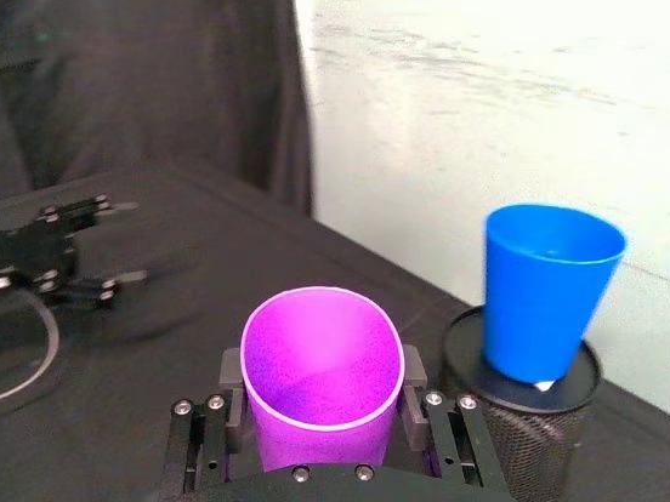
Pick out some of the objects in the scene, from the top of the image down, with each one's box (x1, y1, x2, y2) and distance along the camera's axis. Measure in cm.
- blue cup: [484, 204, 626, 384]; 21.2 cm
- black mesh container: [439, 308, 601, 502]; 24.2 cm

